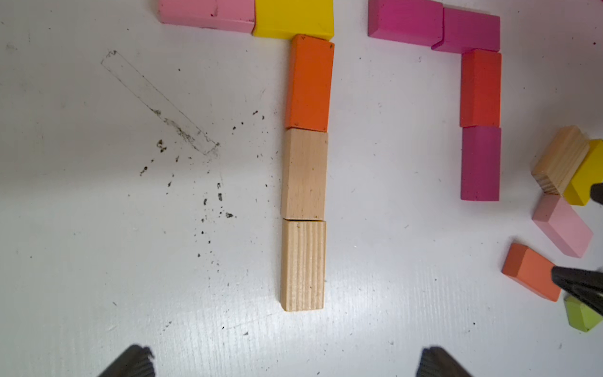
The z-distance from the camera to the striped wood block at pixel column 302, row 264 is 227 millimetres.
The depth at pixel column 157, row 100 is 203 millimetres.
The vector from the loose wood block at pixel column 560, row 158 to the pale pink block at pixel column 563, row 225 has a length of 59 millimetres.
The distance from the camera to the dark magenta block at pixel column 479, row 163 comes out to 277 millimetres.
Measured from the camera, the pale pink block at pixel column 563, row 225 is 312 millimetres away.
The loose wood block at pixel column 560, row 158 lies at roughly 310 millimetres from the camera.
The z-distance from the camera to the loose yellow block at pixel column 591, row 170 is 322 millimetres.
